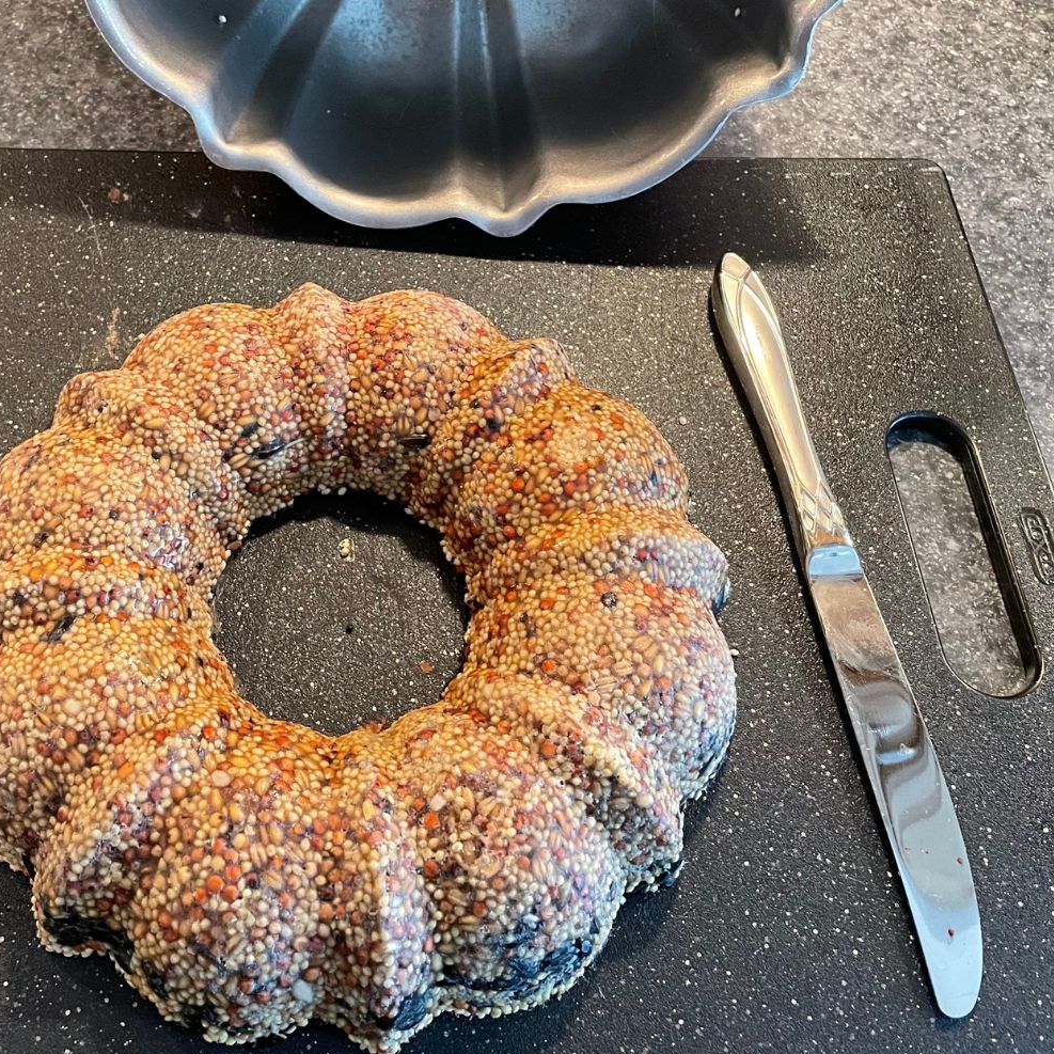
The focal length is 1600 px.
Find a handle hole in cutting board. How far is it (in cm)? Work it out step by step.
Pixel: (962, 555)
Endpoints: (913, 411), (1008, 696)
Size in pixels = sqrt((1008 - 913)^2 + (696 - 411)^2) = 300 px
Actual size ≈ 9.3 cm
Distance = focal length * actual size / size in pixels = 1600 * 9.3 / 300 = 49.6 cm
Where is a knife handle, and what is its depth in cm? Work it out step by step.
Pixel: (776, 404)
Endpoints: (725, 255), (824, 548)
Size in pixels = sqrt((824 - 725)^2 + (548 - 255)^2) = 309 px
Actual size ≈ 9.7 cm
Distance = focal length * actual size / size in pixels = 1600 * 9.7 / 309 = 50.2 cm
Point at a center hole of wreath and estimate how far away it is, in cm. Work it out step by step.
Pixel: (342, 613)
Endpoints: (214, 613), (467, 613)
Size in pixels = 467 - 214 = 253 px
Actual size ≈ 7.4 cm
Distance = focal length * actual size / size in pixels = 1600 * 7.4 / 253 = 46.8 cm
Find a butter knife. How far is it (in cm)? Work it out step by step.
Pixel: (861, 653)
Endpoints: (727, 257), (969, 1011)
Size in pixels = sqrt((969 - 727)^2 + (1011 - 257)^2) = 792 px
Actual size ≈ 22.7 cm
Distance = focal length * actual size / size in pixels = 1600 * 22.7 / 792 = 45.9 cm
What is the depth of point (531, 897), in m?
0.39
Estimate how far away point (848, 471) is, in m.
0.50
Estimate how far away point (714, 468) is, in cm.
49.5
